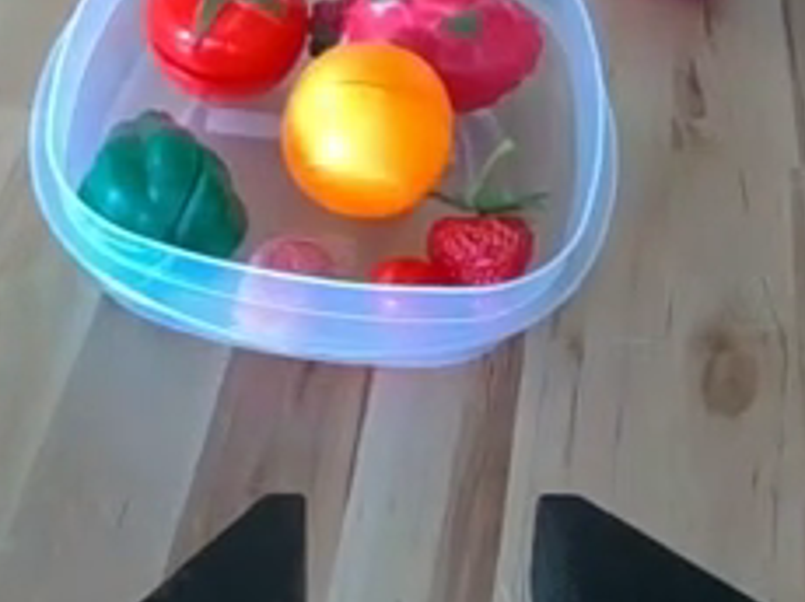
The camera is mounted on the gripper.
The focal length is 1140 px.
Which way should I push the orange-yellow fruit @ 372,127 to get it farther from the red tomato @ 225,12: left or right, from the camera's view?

Right

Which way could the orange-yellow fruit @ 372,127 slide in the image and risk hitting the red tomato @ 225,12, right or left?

Left

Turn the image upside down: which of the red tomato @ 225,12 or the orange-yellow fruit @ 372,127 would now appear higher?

The orange-yellow fruit

